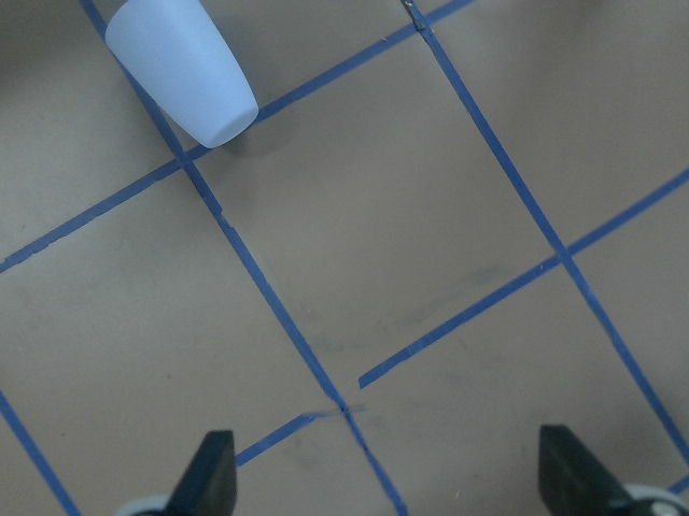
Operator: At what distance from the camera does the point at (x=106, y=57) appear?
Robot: 42.6 cm.
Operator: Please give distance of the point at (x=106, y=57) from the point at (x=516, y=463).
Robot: 50.1 cm.
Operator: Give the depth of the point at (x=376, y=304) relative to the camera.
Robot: 43.5 cm.
